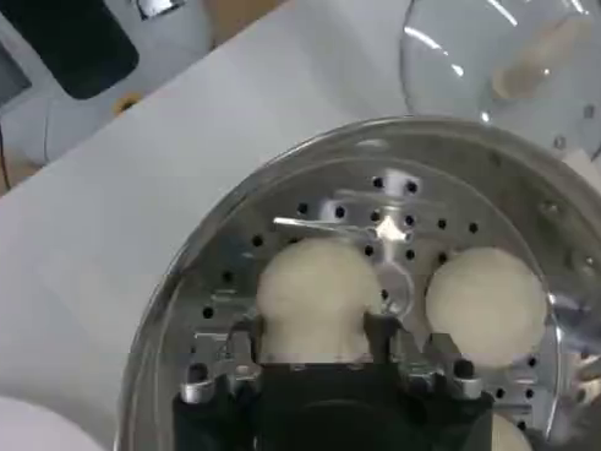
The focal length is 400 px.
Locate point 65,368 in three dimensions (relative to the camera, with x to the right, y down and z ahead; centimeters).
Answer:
(-21.2, 12.8, 35.3)

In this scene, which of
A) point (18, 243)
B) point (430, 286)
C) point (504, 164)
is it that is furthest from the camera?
point (18, 243)

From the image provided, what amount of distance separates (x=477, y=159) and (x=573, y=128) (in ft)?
1.109

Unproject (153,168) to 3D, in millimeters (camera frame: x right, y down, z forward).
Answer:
(-140, -54, 379)

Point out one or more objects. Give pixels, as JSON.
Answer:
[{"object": "baozi", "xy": [317, 288]}]

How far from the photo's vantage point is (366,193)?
0.265m

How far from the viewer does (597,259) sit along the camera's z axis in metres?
0.231

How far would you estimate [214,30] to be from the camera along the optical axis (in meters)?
0.931

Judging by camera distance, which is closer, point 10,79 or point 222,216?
point 222,216

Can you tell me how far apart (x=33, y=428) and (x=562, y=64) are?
0.664 m

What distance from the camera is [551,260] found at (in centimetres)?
26.8

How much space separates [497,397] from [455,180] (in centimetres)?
15.6

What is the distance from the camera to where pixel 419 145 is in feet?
0.783

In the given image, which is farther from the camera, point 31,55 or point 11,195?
point 31,55

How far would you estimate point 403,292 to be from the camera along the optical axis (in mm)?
267

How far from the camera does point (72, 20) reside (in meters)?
0.772

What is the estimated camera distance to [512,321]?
22.7 centimetres

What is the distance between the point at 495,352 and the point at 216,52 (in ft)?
1.172
